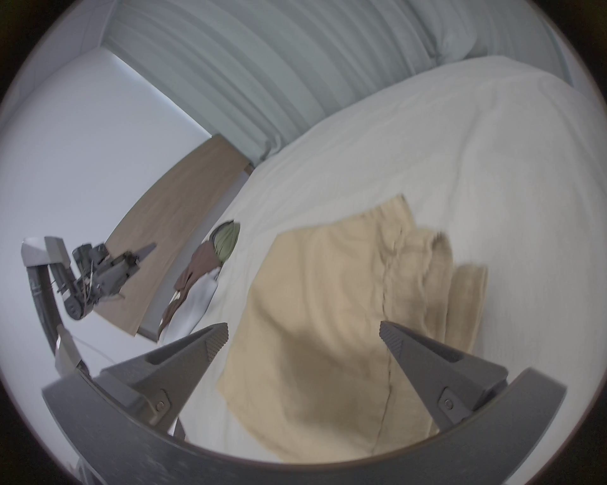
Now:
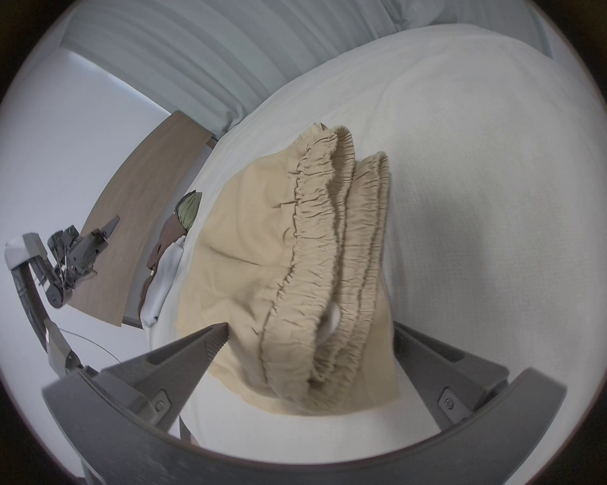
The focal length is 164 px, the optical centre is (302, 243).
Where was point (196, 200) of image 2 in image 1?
[234, 232]
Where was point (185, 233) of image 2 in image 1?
[220, 265]
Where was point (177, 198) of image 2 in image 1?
[212, 222]
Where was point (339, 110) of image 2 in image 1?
[409, 172]
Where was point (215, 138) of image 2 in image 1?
[252, 165]
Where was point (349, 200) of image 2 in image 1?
[456, 326]
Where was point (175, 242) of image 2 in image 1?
[209, 274]
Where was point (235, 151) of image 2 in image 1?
[278, 187]
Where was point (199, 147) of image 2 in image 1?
[237, 173]
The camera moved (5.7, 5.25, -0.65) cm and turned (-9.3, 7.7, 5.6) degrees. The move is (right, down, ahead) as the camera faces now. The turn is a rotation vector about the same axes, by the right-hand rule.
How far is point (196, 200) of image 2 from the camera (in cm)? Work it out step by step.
Same point in image 1: (234, 232)
Lens distortion: too large to triangulate
Depth by eye ≈ 49.5 cm
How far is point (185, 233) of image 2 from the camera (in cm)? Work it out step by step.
Same point in image 1: (220, 265)
Lens distortion: too large to triangulate
Depth by eye ≈ 44.4 cm
